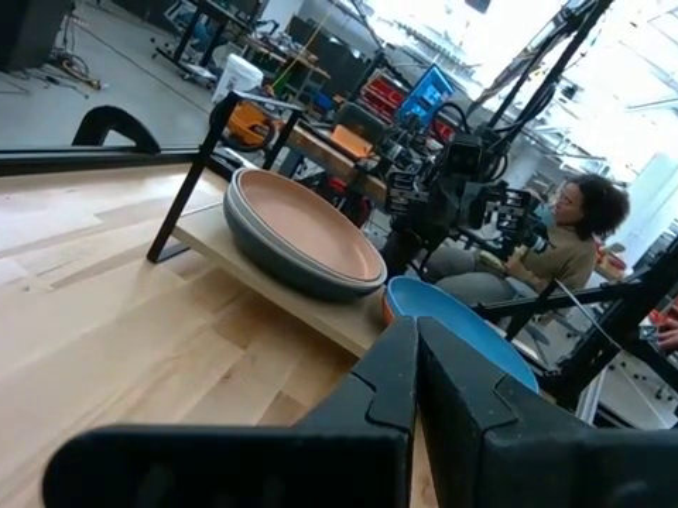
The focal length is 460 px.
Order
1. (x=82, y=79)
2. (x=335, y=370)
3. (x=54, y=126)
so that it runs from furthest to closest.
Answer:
(x=82, y=79) → (x=54, y=126) → (x=335, y=370)

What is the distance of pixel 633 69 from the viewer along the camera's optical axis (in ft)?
12.960

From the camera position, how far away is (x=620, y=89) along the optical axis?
158.96 inches

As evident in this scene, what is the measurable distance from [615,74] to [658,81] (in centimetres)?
38.7

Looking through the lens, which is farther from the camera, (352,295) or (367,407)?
(352,295)

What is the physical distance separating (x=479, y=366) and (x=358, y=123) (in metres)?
2.097

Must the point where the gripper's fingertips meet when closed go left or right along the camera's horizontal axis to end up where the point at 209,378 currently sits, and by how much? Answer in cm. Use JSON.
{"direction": "left", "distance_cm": 11.9}

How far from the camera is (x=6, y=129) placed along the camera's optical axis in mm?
2452

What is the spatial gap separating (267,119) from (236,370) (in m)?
4.544

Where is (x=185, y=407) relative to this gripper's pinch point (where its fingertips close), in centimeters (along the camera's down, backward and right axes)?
(8.7, -21.9, -12.6)

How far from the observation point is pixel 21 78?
311.4cm

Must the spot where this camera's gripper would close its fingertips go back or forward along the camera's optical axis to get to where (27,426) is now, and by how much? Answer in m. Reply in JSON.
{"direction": "forward", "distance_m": 0.150}

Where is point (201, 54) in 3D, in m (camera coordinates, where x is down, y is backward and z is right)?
(-2.393, -5.637, -1.634)

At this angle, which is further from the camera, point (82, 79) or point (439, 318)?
point (82, 79)

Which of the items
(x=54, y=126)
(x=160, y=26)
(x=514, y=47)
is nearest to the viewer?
(x=54, y=126)

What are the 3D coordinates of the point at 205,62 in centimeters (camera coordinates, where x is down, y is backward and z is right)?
(-230.7, -567.2, -159.4)

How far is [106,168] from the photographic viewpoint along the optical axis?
579 mm

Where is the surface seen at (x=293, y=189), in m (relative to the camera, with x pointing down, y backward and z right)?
(-0.080, -0.582, -0.056)

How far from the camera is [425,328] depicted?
95mm

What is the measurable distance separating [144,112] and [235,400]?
397.6cm

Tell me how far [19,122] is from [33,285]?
2.778 metres

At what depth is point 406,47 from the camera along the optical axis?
456.3cm

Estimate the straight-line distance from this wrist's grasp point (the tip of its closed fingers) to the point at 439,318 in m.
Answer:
0.479

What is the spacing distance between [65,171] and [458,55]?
4.562 meters

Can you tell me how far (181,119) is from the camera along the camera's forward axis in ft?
13.892

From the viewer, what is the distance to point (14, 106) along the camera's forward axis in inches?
107.22

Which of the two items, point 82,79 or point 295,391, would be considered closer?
point 295,391
